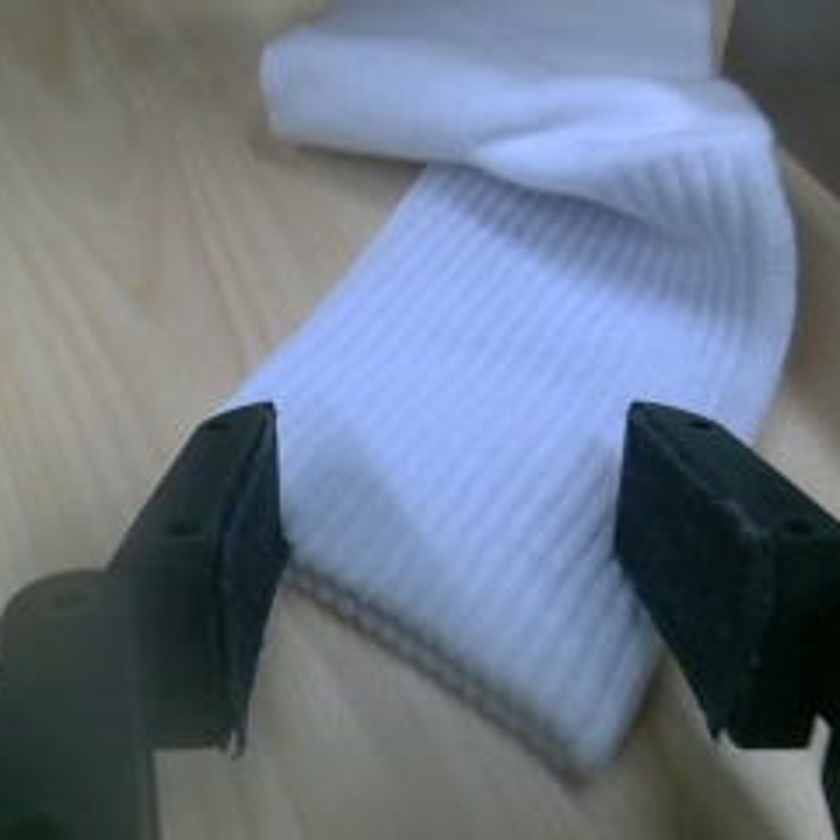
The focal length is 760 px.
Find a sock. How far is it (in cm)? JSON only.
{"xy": [554, 435], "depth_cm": 10.0}
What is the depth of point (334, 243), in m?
0.144
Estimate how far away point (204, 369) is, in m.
0.133
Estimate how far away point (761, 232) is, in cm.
10.2
